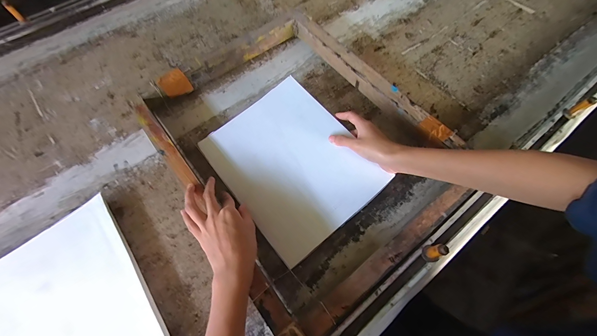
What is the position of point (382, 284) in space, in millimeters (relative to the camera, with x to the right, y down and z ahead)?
(110, 153, 344)

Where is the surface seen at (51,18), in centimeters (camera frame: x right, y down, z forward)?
(-57.3, -34.6, 60.6)

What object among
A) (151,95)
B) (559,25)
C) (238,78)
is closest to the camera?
(151,95)

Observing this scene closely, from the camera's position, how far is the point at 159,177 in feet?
1.498

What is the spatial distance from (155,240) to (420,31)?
69.4 cm

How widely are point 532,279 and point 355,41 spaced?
1207 millimetres

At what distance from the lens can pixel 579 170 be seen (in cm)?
26.8

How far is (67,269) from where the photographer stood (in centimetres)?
38.2

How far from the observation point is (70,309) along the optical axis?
1.172 ft

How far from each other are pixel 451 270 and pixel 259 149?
116.3cm

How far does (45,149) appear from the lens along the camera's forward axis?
0.480 m

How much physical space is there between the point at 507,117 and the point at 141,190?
0.686 metres

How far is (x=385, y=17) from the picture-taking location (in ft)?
2.090

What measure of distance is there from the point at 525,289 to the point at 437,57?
1.090 metres

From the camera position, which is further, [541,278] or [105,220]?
[541,278]

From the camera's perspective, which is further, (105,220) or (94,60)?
(94,60)

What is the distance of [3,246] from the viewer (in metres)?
0.407

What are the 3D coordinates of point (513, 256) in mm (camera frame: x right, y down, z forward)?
(924, 378, 1123)

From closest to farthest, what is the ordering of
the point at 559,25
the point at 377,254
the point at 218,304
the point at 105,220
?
the point at 218,304
the point at 377,254
the point at 105,220
the point at 559,25

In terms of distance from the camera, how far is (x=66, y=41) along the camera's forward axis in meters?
0.610

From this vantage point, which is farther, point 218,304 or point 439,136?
point 439,136

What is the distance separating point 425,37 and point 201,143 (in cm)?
54.6

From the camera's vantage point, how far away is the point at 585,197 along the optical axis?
0.827ft
